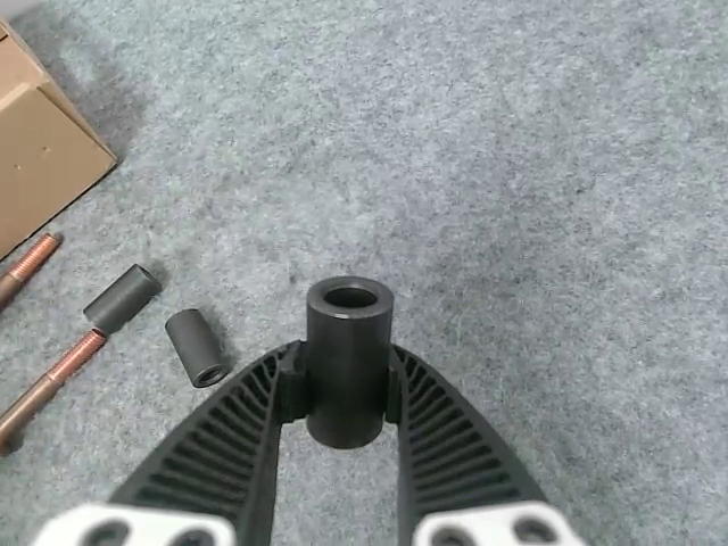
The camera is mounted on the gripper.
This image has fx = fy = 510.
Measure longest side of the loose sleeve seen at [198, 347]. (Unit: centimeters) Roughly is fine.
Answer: 4 cm
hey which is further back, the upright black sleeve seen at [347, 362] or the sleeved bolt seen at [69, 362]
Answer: the sleeved bolt
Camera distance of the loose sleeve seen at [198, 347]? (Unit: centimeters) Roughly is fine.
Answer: 23 cm
